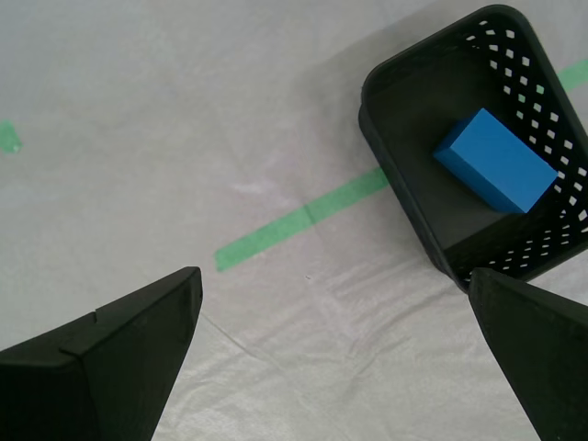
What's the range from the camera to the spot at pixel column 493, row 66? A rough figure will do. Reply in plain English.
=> 300 millimeters from the camera.
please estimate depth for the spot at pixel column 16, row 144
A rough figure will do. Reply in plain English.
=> I'd say 312 millimeters.
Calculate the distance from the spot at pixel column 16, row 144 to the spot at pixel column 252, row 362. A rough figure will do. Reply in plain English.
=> Around 283 millimeters, point to point.
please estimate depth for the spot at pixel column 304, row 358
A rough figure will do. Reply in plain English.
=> 324 millimeters.
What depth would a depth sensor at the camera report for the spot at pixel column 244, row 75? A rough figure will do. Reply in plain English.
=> It's 310 millimeters away.
